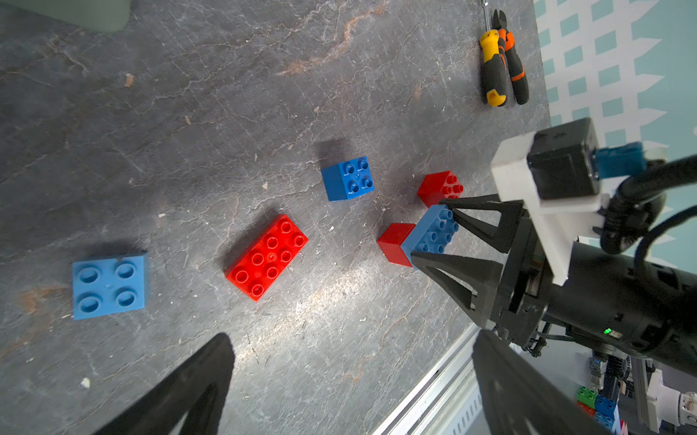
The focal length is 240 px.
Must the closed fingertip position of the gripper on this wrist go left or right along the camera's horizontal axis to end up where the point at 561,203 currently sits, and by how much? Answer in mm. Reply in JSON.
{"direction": "right", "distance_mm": 120}

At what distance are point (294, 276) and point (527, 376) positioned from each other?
0.631ft

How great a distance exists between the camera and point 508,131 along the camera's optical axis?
0.453 m

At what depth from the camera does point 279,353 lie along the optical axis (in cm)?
22.2

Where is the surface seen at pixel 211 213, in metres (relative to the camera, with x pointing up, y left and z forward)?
(-0.001, 0.112, 0.195)

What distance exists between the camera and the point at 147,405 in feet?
0.206

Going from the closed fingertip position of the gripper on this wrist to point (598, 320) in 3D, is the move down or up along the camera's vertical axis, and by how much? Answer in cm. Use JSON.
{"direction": "down", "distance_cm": 1.9}

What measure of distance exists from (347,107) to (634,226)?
0.237 meters

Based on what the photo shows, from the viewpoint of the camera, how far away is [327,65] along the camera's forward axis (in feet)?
0.831

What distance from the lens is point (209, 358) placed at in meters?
0.083

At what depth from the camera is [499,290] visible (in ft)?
0.573

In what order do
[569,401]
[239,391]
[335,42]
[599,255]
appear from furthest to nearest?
[335,42], [239,391], [599,255], [569,401]

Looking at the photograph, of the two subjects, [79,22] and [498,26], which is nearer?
[79,22]

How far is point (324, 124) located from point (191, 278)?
17.6cm

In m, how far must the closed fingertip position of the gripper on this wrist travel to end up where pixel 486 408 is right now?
0.051

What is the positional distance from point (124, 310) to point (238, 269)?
6.8cm

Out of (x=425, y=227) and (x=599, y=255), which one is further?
(x=425, y=227)

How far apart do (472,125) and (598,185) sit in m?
0.293

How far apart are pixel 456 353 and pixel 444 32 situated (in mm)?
444

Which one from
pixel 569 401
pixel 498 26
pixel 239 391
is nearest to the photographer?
pixel 569 401

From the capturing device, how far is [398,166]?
304 millimetres

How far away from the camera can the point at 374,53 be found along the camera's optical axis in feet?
0.940

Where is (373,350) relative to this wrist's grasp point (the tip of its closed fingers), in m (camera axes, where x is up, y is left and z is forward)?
(-0.098, -0.027, 0.182)

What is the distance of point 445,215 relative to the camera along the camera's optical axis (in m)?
0.256

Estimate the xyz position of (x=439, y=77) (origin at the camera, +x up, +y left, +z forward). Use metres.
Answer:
(0.180, -0.127, 0.348)

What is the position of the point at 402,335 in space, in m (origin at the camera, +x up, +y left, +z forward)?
(-0.145, -0.064, 0.301)

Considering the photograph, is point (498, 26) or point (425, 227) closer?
point (425, 227)
